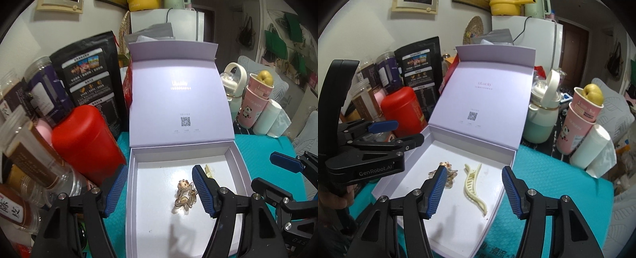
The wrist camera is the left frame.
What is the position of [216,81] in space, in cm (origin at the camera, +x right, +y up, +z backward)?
(14.2, 13.0, -25.4)

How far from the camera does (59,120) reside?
14.9 centimetres

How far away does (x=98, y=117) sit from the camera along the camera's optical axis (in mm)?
167

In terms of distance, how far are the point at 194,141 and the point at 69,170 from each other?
222 mm

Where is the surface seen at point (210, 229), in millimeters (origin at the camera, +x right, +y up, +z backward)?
(98, -177, -160)

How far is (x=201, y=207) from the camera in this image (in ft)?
0.636

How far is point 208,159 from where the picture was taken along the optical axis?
10.35 inches

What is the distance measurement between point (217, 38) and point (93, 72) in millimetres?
3608

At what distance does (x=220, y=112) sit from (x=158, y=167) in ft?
0.593

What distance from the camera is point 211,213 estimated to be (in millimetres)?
62

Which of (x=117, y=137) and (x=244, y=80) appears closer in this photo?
(x=244, y=80)

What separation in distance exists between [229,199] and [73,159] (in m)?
0.190

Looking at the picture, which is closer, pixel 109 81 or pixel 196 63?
pixel 109 81

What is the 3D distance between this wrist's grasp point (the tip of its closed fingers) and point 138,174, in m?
0.136

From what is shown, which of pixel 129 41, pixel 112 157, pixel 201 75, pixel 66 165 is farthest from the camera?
pixel 129 41

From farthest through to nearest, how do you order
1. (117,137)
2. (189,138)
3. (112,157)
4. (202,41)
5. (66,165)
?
(202,41) > (117,137) > (189,138) > (112,157) > (66,165)

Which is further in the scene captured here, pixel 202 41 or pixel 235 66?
pixel 202 41

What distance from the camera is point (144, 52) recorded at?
25.2 centimetres

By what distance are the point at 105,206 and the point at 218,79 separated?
1.057ft

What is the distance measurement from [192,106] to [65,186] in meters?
0.267

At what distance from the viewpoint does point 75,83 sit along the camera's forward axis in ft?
0.590

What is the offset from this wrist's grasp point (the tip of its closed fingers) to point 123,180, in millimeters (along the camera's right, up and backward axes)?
(-32, -7, 28)

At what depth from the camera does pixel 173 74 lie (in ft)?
0.849

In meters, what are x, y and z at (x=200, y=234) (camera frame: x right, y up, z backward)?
(0.077, -0.182, -0.157)

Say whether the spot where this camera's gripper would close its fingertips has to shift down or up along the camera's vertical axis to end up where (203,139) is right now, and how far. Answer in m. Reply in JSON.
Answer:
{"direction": "up", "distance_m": 0.024}

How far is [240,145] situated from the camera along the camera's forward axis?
0.280 metres

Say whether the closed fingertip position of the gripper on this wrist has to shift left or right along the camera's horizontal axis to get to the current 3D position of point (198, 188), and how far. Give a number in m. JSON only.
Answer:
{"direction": "right", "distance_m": 0.035}
